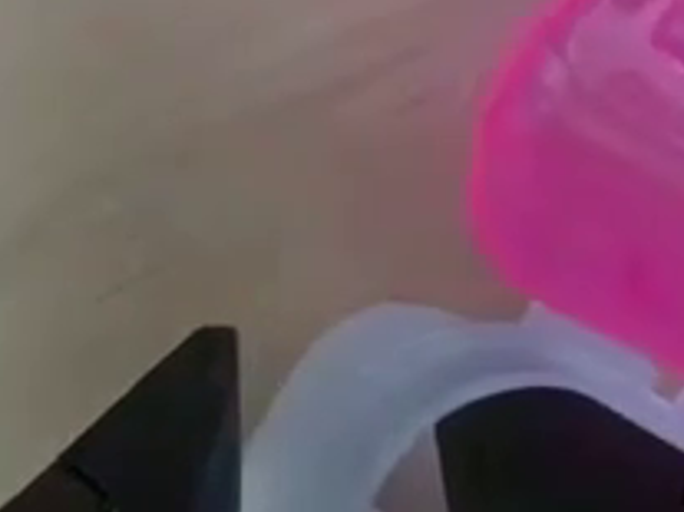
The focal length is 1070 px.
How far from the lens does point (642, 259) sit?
0.403 ft

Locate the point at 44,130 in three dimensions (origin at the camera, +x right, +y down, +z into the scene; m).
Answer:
(-0.032, -0.013, 0.111)

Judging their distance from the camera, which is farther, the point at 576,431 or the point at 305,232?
the point at 305,232

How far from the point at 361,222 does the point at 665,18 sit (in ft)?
0.130

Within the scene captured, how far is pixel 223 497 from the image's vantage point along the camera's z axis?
0.282ft

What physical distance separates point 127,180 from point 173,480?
0.164 feet

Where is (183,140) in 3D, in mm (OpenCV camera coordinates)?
(-17, -13, 115)

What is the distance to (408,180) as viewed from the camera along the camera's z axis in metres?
0.122

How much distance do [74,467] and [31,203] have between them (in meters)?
0.046

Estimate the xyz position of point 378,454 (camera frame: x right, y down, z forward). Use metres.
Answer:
(0.004, 0.022, 0.120)

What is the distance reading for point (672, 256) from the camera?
12.3 centimetres

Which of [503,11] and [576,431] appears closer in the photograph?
[576,431]

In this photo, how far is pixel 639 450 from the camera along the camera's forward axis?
8.0 cm

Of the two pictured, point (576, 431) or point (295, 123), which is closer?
point (576, 431)

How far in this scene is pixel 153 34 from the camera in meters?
0.112

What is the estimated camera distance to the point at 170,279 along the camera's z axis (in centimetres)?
11.8

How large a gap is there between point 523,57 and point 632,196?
1.9 centimetres

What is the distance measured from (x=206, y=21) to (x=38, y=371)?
43 millimetres

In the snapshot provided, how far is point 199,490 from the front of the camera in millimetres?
73

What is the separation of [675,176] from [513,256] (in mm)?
19

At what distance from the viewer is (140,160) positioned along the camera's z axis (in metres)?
0.114
